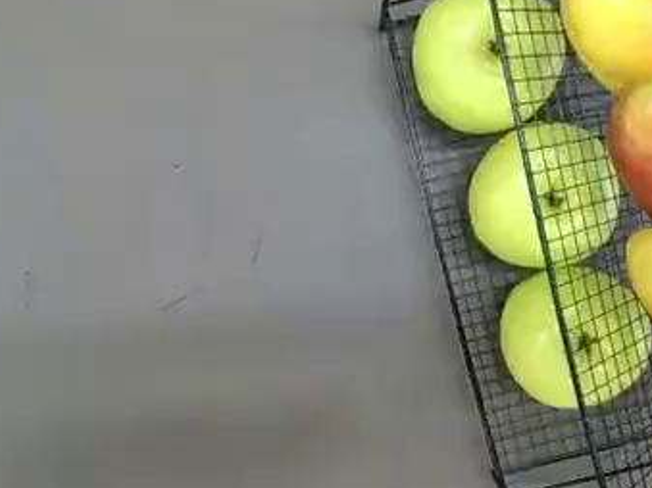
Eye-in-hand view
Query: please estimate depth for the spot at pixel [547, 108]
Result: Depth: 23.1 inches.
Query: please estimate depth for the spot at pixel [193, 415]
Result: Depth: 25.1 inches.
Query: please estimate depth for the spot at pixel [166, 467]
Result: Depth: 25.2 inches.
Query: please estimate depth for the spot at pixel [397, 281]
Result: Depth: 24.7 inches.
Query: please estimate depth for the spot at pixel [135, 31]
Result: Depth: 25.0 inches.
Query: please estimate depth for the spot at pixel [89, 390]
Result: Depth: 25.2 inches.
